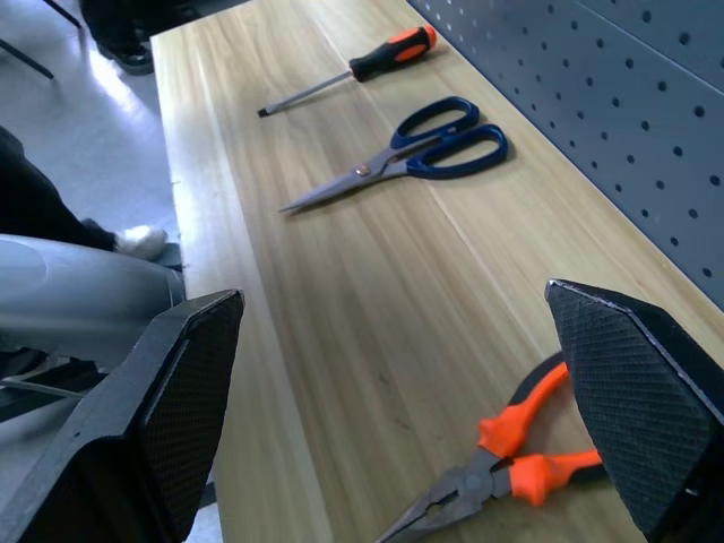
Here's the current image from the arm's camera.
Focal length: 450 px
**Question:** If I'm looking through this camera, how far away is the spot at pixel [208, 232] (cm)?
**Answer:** 33.2

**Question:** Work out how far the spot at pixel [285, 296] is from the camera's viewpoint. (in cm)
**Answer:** 28.5

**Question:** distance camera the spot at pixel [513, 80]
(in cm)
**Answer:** 35.3

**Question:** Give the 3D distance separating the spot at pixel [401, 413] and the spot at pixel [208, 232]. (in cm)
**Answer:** 19.7

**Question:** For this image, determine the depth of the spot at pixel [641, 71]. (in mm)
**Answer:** 238

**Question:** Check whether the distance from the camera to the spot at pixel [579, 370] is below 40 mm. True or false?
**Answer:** False.

